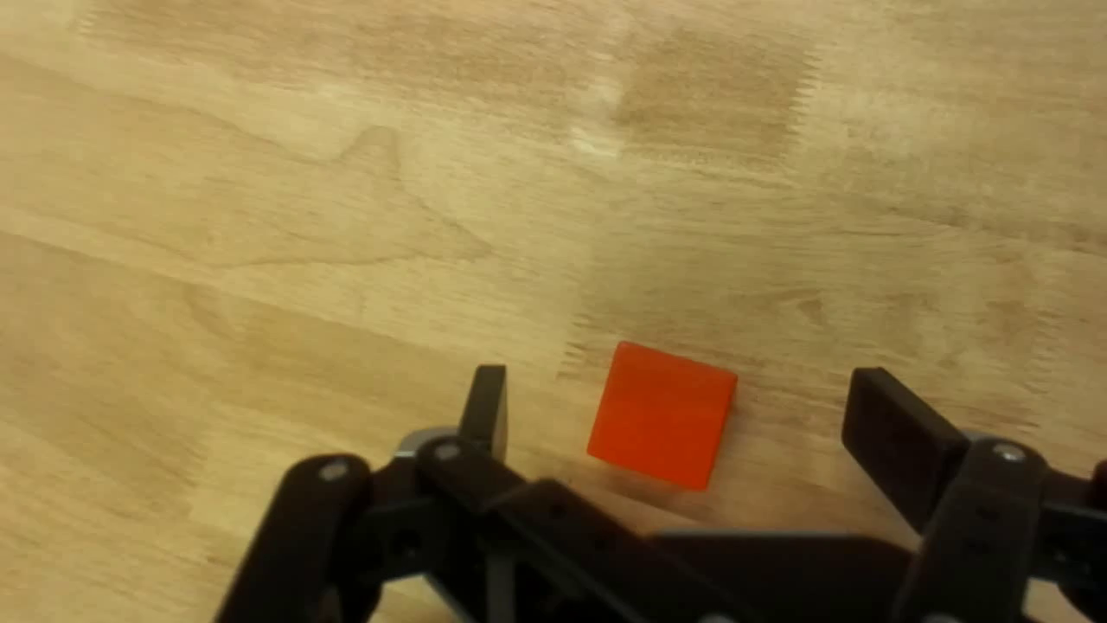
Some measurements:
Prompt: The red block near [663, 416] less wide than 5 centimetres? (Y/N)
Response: Y

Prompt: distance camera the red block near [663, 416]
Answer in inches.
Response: 6.5 inches

